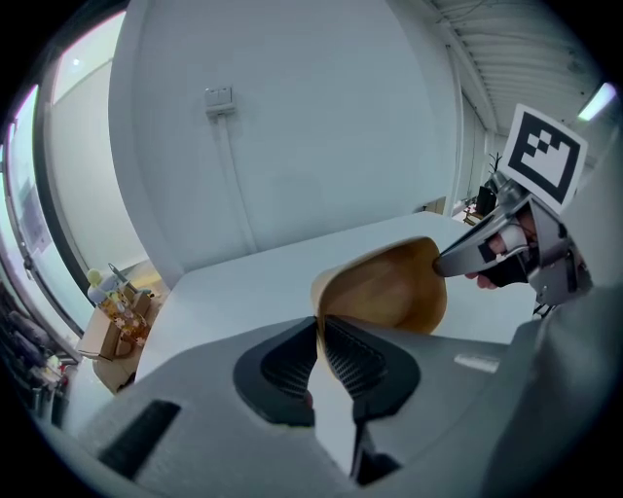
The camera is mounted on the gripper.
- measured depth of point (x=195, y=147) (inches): 11.9
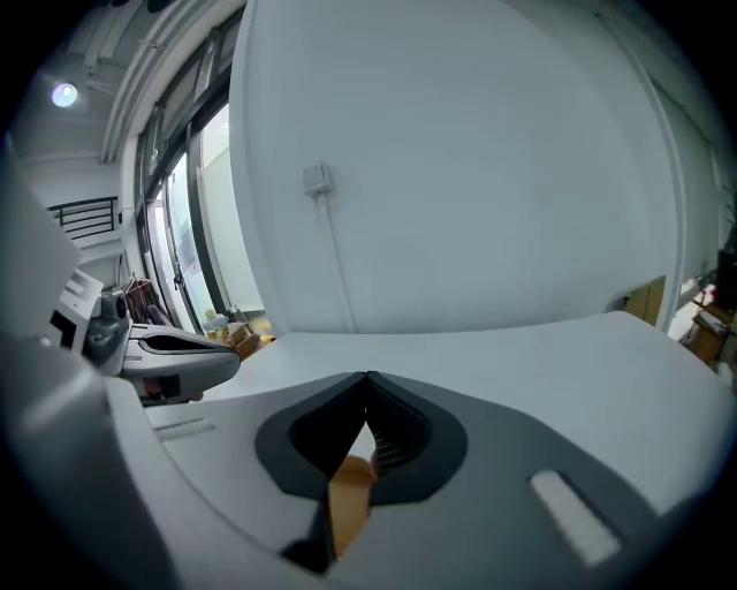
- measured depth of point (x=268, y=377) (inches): 15.7
